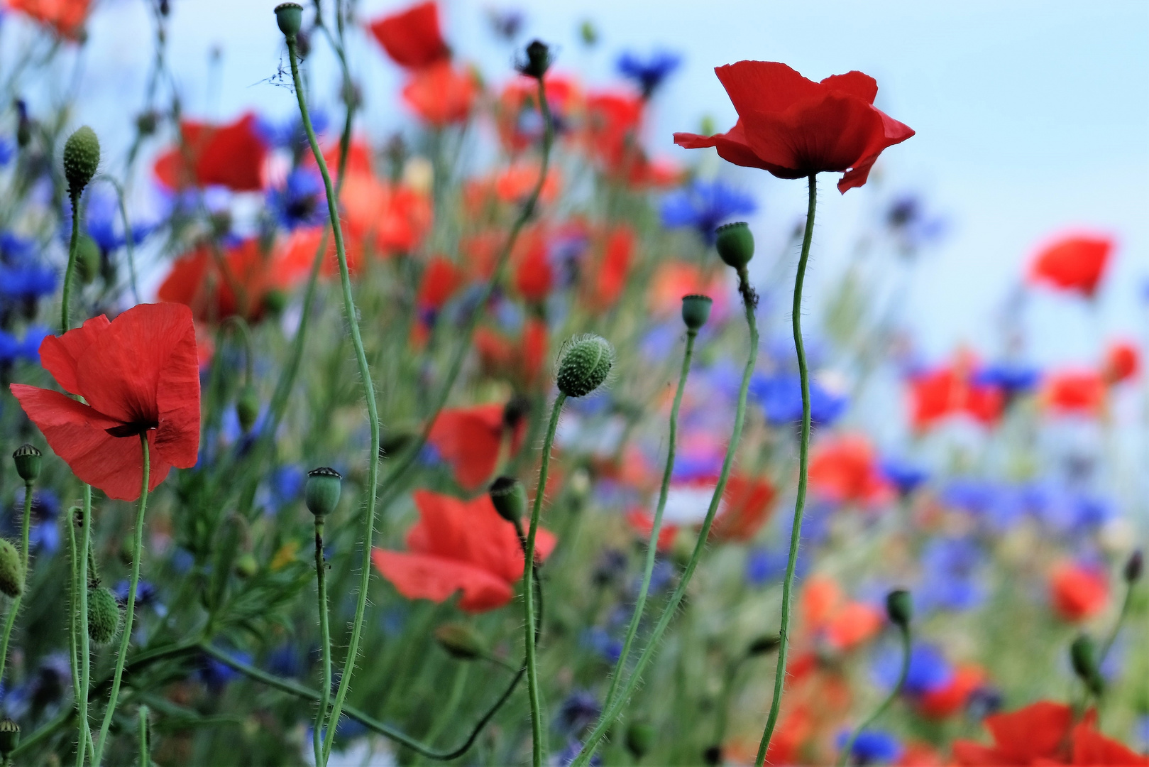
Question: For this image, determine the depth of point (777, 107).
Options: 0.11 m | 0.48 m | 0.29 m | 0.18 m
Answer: 0.48 m

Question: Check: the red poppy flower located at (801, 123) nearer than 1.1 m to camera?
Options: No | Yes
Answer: Yes

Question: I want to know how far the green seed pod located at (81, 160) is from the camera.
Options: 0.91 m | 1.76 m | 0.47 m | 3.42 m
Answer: 0.47 m

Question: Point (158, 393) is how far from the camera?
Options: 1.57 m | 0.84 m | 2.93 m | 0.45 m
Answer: 0.45 m

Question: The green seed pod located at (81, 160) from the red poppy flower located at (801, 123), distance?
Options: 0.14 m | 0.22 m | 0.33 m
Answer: 0.22 m

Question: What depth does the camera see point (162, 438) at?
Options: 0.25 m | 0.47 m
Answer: 0.47 m

